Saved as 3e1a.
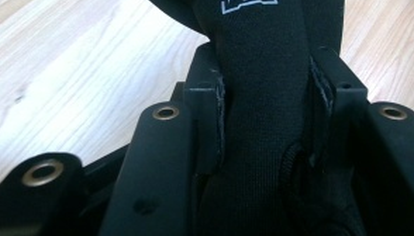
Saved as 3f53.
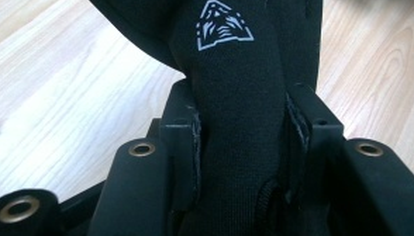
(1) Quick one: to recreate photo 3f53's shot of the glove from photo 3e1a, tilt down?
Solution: No
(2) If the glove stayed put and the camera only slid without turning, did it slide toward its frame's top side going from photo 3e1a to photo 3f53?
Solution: Yes
